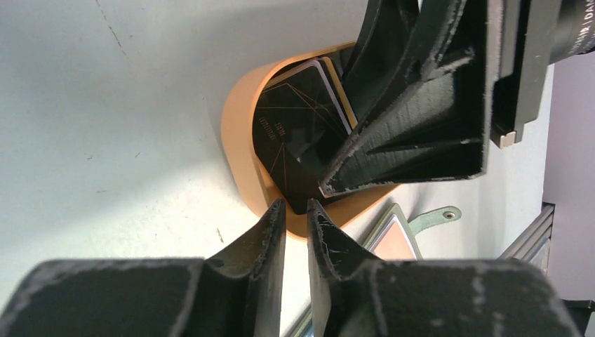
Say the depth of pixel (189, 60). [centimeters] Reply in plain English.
The camera is separated from pixel (189, 60) by 15.8 centimeters.
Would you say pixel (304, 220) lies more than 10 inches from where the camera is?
no
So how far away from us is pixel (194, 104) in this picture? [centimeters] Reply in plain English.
The estimated depth of pixel (194, 104) from the camera is 16.3 centimeters.
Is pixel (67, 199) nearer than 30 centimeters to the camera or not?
yes
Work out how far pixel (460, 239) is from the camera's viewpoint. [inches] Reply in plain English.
Relative to the camera, pixel (460, 239) sits at a depth of 15.3 inches.
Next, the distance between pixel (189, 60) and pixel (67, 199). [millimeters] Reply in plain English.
Pixel (189, 60) and pixel (67, 199) sit about 88 millimeters from each other.
